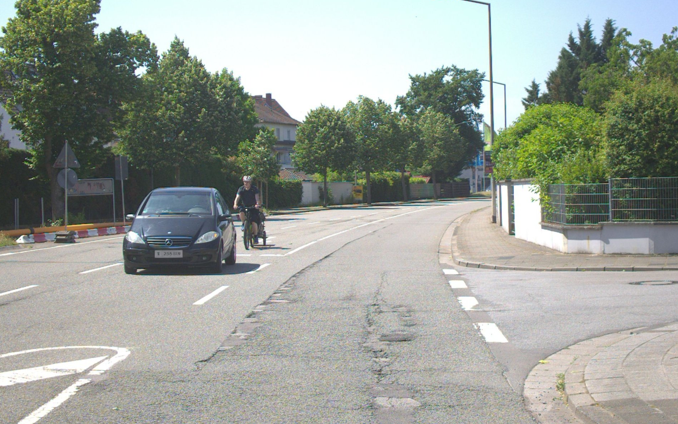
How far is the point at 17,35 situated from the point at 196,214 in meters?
31.6

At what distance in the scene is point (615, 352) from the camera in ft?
36.5

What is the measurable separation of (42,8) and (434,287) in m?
35.4

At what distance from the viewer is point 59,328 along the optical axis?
535 inches

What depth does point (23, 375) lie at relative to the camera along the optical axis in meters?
10.1

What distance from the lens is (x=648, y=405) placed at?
850cm

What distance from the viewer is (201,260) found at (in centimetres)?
2187

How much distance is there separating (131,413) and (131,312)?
271 inches

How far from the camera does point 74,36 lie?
4939 cm

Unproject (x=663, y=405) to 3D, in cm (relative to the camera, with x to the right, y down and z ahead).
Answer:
(221, 131, 837)

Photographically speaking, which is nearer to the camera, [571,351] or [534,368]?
[534,368]

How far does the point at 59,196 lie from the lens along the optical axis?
5781 cm

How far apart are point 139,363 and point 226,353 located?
0.97 metres

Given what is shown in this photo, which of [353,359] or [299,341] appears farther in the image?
[299,341]

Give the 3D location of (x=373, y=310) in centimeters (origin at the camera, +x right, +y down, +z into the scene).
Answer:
(42, 122, 1527)

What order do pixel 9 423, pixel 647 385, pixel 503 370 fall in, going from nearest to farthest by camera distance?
pixel 9 423 → pixel 647 385 → pixel 503 370

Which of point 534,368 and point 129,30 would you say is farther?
point 129,30

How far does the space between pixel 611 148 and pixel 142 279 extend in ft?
39.9

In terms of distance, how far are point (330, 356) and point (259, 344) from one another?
1.12m

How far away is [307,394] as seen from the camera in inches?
368

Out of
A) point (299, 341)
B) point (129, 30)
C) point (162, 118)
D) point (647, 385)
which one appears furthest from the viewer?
point (162, 118)

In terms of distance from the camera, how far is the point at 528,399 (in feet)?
30.3

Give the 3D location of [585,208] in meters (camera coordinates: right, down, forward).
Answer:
(5.23, -0.07, 26.11)
